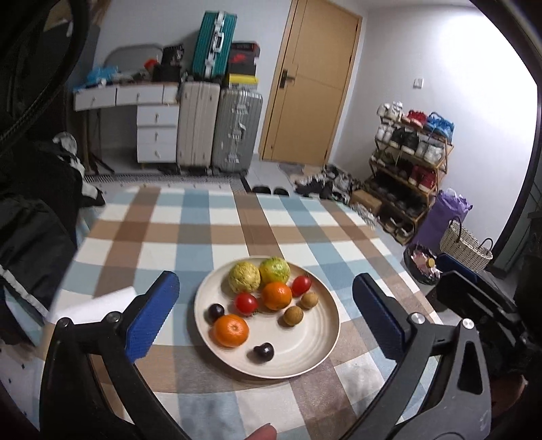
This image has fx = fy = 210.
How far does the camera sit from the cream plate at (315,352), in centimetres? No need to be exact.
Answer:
about 23 cm
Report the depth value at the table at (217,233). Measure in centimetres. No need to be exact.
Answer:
about 42 cm
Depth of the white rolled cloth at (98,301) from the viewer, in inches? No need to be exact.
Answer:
about 7 in
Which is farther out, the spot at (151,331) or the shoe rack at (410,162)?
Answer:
the shoe rack at (410,162)
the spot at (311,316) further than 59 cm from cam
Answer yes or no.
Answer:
no
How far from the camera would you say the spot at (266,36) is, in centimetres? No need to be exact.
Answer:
about 160 cm
